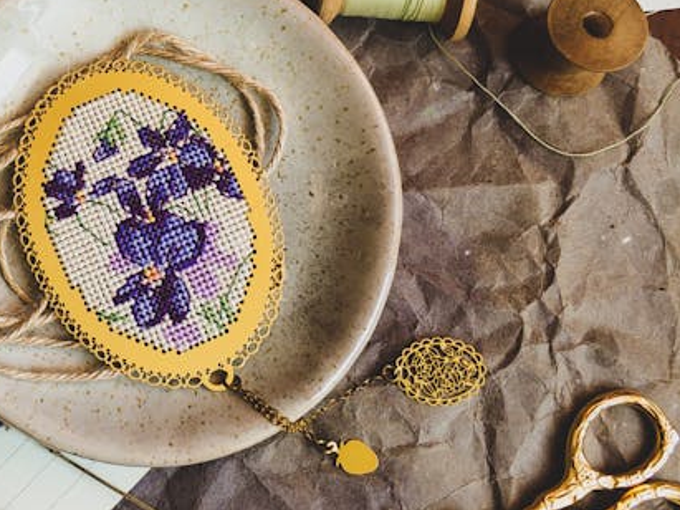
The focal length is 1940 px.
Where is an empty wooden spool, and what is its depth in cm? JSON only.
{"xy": [579, 37], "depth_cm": 51.5}
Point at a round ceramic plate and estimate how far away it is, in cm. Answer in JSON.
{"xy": [306, 189], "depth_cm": 51.9}
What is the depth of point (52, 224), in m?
0.502
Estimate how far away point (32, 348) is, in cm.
51.0
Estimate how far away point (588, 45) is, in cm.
51.4
